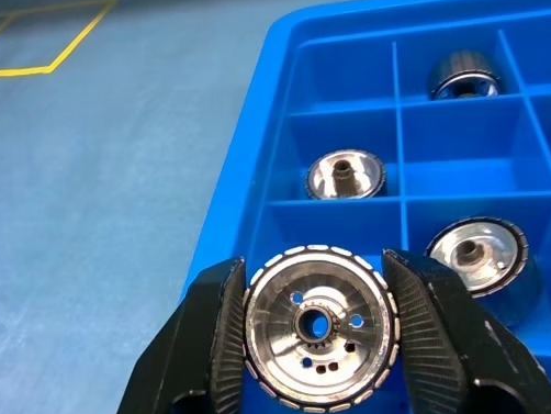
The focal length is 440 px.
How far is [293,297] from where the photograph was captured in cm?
10.6

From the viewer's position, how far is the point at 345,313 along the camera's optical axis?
0.102 m

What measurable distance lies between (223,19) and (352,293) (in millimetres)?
386

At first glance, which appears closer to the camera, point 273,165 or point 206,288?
point 206,288

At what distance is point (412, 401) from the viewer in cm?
8.9

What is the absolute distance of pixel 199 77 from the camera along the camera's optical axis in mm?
356

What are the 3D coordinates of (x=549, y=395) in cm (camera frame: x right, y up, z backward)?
(4.0, -2.7, -6.2)

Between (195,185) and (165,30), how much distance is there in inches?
9.72

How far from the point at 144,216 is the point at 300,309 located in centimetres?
17.6

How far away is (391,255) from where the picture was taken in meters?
0.105

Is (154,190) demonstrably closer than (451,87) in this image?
No

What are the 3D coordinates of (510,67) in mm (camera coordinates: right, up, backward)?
(109, 65, -199)

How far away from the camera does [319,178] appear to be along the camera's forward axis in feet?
0.641

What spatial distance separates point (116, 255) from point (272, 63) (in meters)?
0.134

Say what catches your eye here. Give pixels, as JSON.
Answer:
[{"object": "flanged metal roller", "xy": [319, 327]}]

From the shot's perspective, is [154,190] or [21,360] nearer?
[21,360]

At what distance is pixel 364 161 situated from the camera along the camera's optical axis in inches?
7.67

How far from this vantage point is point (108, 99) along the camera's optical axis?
365 mm
